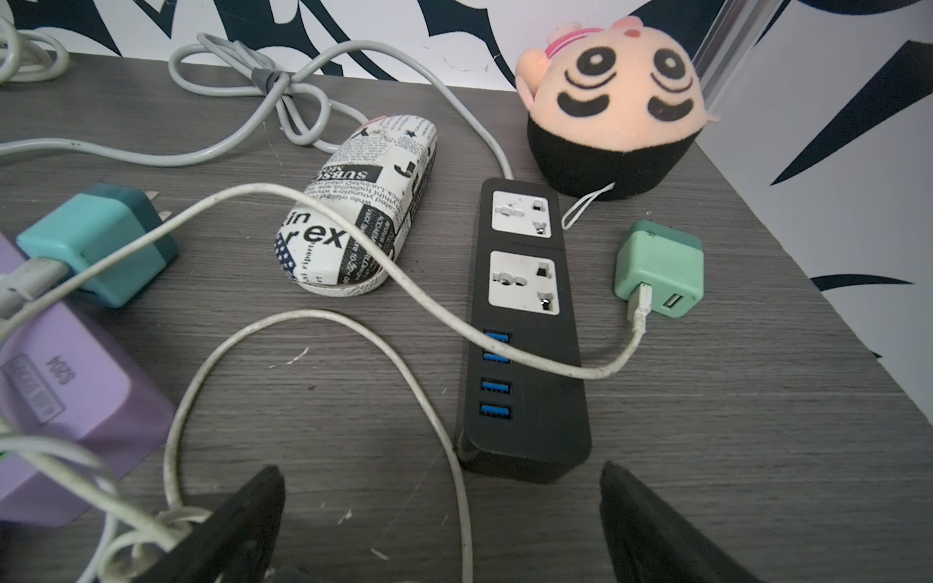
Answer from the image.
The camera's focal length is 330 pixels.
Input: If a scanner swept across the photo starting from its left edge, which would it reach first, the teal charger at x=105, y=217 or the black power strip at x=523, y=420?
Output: the teal charger
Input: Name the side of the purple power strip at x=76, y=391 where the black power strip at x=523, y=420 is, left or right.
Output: right
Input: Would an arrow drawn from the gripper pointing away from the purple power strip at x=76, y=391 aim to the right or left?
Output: right
